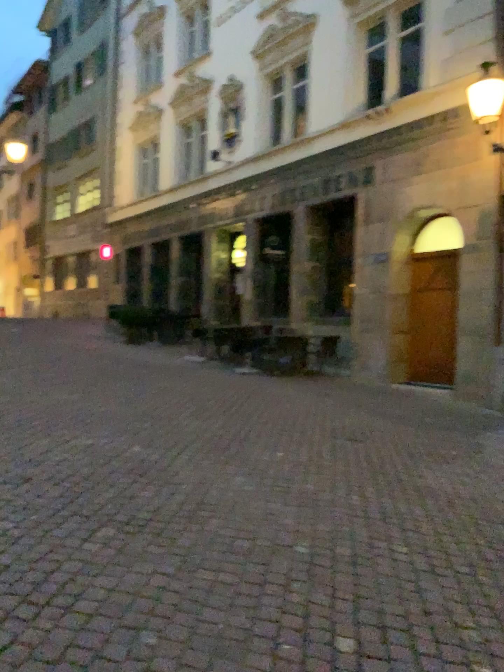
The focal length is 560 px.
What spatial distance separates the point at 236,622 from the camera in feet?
7.75

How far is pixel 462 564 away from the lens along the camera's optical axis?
10.3 ft

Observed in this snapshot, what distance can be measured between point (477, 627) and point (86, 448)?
311 centimetres

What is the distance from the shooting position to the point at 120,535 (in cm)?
304

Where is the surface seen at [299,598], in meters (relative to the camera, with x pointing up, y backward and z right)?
(-1.25, -2.60, 0.22)

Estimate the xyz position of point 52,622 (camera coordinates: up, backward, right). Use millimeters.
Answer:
(-1165, -2236, -788)

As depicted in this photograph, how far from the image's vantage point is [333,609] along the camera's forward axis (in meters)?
2.55

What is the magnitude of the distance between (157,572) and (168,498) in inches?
37.8

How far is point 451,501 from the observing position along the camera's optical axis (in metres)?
4.16

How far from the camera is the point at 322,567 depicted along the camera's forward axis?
9.62 feet

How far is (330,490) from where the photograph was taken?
4.15m

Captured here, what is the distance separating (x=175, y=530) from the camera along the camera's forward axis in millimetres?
3180

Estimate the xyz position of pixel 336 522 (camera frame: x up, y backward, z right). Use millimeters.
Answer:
(-1222, -3553, 536)

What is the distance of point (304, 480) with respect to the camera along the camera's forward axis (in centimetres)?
433

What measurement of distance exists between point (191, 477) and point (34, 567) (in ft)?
5.25
